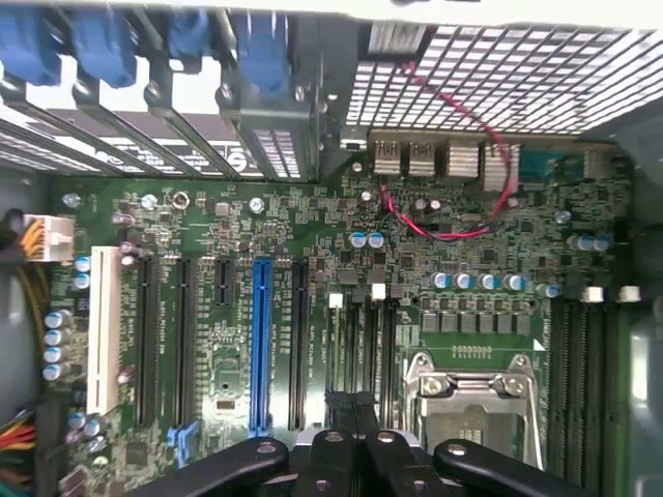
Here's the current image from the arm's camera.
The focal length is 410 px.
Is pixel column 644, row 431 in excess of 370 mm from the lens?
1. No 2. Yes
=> 1
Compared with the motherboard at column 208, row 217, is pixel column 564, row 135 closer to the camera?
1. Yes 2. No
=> 1
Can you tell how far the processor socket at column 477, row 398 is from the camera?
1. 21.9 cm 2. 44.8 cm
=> 1
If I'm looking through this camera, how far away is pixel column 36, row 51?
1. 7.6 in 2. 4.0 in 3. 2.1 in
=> 2
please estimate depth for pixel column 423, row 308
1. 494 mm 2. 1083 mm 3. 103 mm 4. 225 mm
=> 4
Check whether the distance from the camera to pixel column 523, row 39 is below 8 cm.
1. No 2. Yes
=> 1
